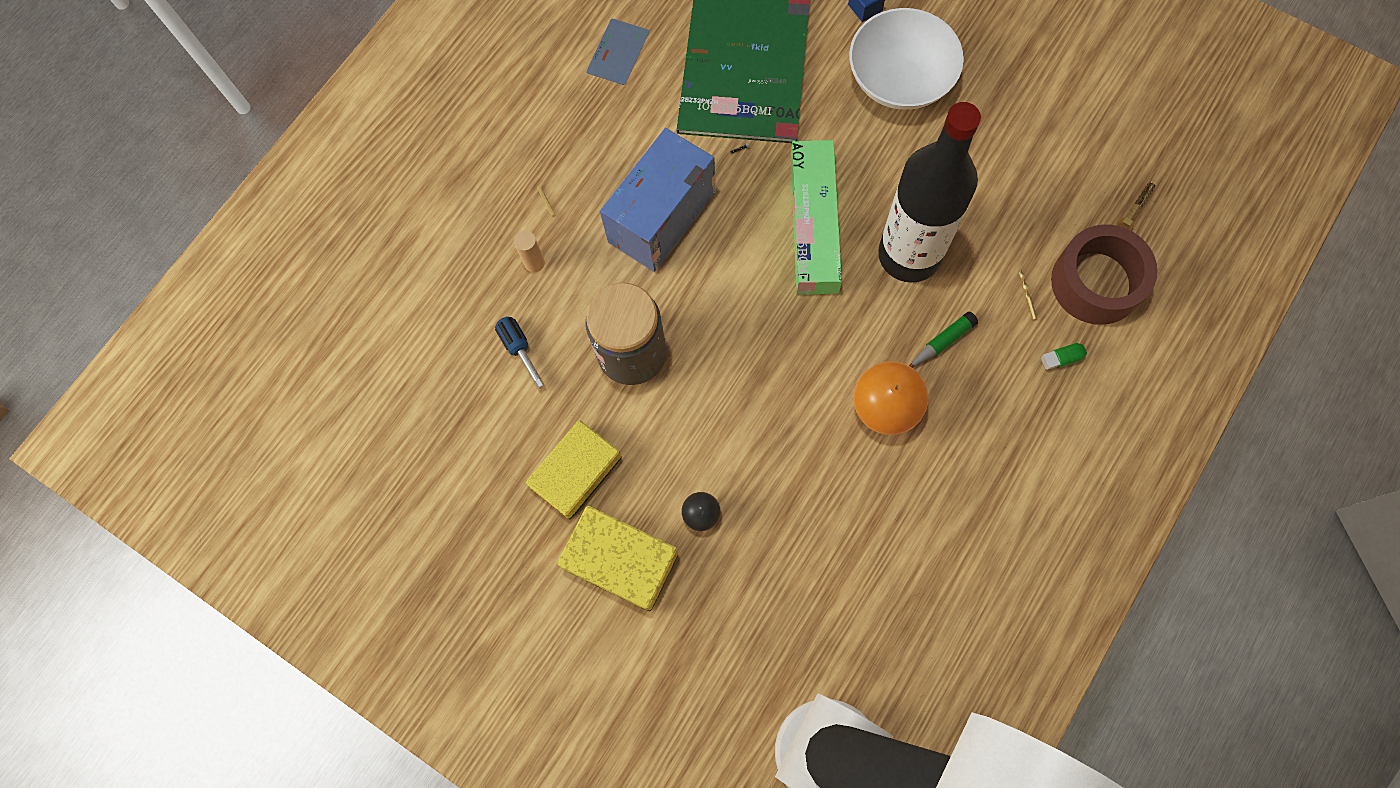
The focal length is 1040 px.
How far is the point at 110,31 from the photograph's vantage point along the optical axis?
84.52 inches

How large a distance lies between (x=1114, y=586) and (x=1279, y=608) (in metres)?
0.832

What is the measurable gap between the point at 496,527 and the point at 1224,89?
3.376ft

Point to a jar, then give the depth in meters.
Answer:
[626, 333], 1.090 meters

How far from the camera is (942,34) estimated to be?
1.284 metres

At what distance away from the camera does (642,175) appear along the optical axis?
1187 mm

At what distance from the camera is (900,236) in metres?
1.140

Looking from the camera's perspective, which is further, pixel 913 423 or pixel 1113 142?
pixel 1113 142

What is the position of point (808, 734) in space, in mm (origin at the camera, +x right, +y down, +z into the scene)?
(102, 319, 979)

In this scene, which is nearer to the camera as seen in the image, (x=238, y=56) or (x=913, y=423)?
(x=913, y=423)

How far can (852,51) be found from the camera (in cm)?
126.9

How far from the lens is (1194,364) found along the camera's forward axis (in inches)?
46.96

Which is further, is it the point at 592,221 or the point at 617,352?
the point at 592,221

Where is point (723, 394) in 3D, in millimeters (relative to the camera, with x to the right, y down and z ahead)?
(27, 1, 1199)

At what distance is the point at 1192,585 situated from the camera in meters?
1.767

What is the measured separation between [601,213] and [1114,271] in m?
0.603

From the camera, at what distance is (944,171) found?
101.6cm

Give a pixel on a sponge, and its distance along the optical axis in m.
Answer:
[574, 469], 1.147 m

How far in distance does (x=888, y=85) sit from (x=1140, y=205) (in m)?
0.336
